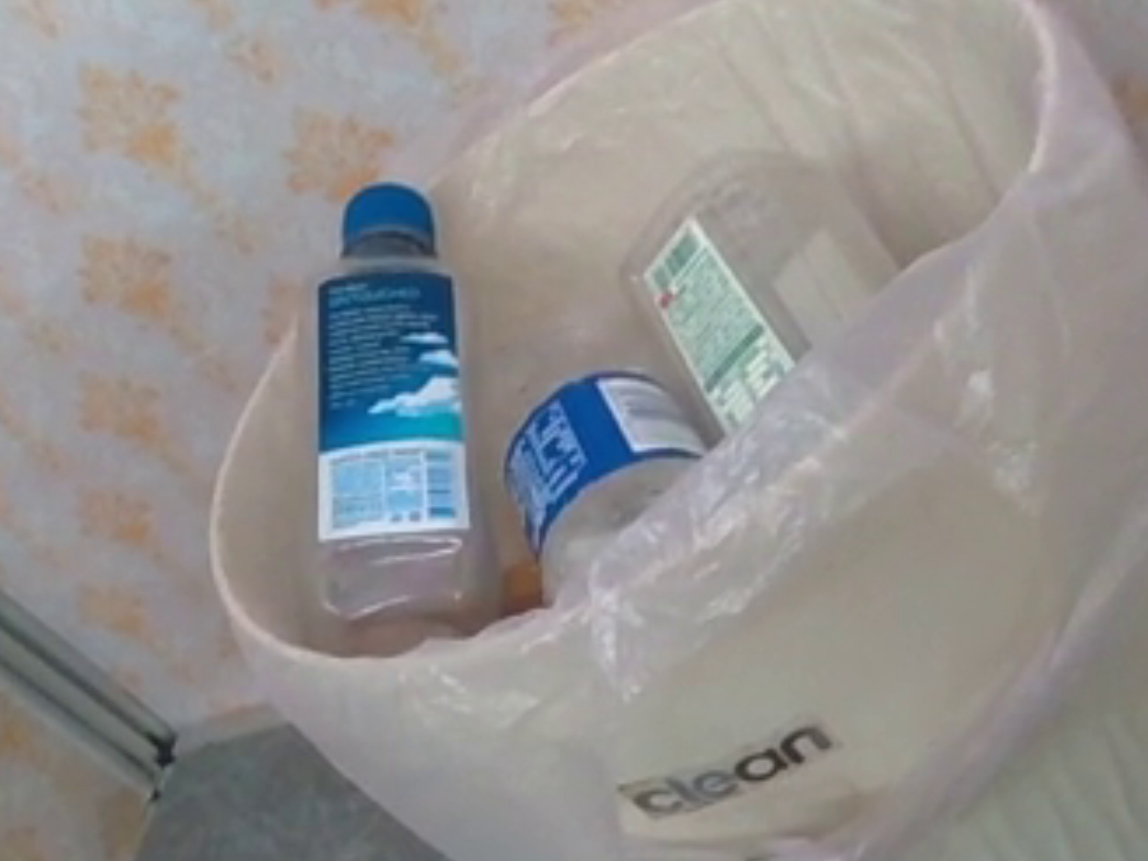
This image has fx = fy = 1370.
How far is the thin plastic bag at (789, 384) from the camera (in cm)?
31.8
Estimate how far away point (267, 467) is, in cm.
42.8
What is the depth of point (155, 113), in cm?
59.7
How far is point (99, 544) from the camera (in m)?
0.835
